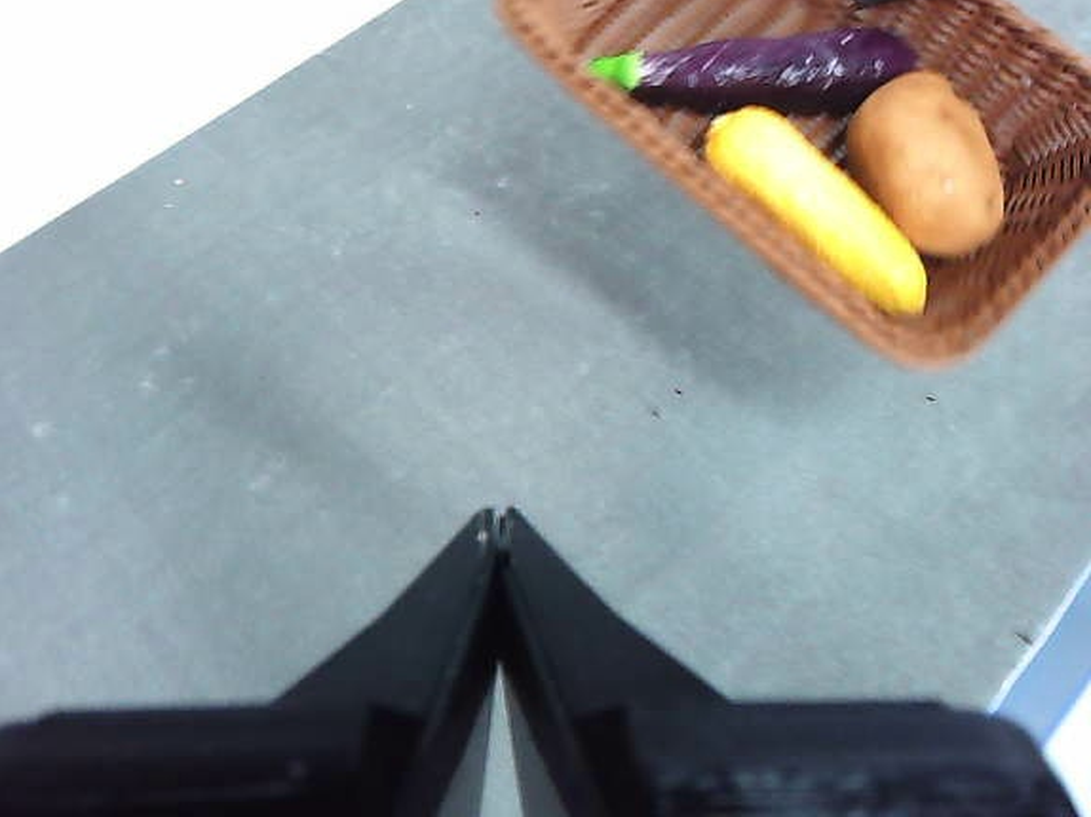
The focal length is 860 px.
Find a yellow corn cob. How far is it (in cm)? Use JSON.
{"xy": [816, 211], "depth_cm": 42.4}
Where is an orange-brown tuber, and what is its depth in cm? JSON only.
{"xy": [924, 162], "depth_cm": 42.5}
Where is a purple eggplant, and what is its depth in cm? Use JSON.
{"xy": [768, 71], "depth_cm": 46.6}
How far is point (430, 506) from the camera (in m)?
0.577
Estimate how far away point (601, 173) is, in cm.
74.1
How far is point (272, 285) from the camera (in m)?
0.710
